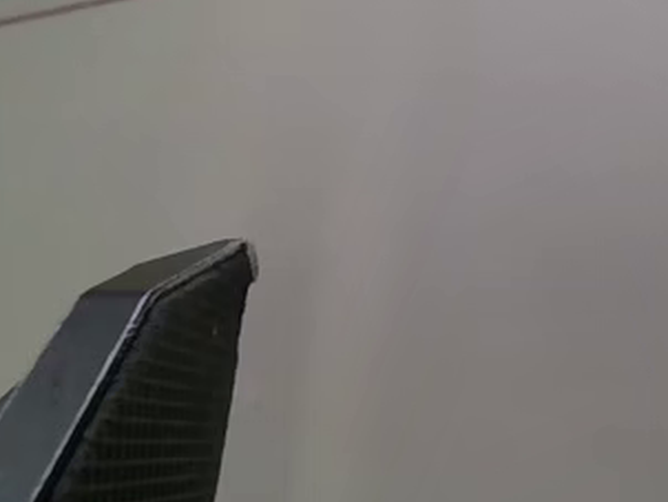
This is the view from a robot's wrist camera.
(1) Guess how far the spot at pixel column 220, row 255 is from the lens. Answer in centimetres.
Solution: 9.6 cm.
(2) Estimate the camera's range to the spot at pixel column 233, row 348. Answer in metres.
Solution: 0.095 m.
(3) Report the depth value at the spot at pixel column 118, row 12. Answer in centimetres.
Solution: 19.4 cm.
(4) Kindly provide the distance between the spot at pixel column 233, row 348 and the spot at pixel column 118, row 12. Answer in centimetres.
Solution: 12.1 cm.
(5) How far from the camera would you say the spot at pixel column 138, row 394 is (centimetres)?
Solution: 7.1 cm.
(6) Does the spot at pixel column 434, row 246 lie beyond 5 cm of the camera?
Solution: Yes.
